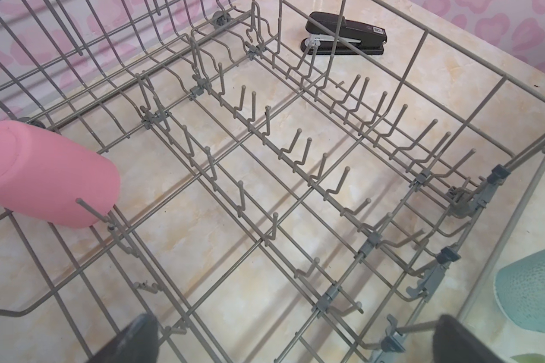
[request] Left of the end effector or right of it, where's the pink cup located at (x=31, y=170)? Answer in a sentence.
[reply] Relative to the gripper, the pink cup located at (x=31, y=170) is on the left.
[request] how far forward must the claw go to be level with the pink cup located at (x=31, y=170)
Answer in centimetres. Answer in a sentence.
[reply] Only counting the approach direction, the pink cup located at (x=31, y=170) is forward of the fingertip plane by 14.6 centimetres.
